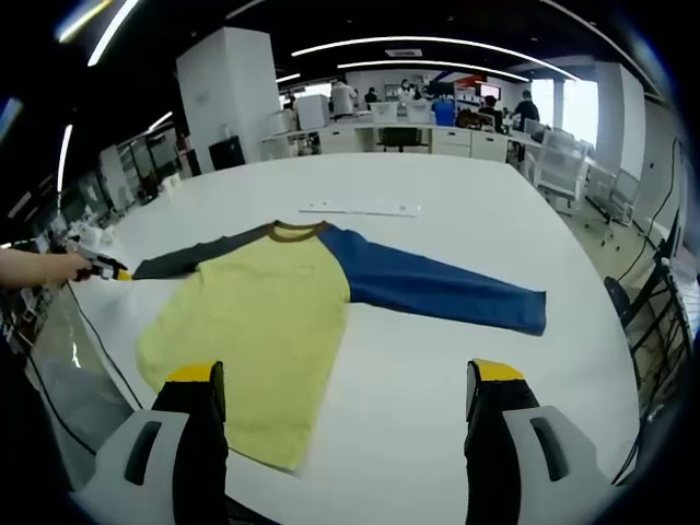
farther item, the spot at x=394, y=247 vs the spot at x=405, y=389	The spot at x=394, y=247
farther item, the spot at x=381, y=289 vs the spot at x=252, y=114	The spot at x=252, y=114
farther item, the spot at x=325, y=103 vs the spot at x=266, y=307	The spot at x=325, y=103
spatial distance the spot at x=252, y=114 to the spot at x=381, y=289	3.084 m
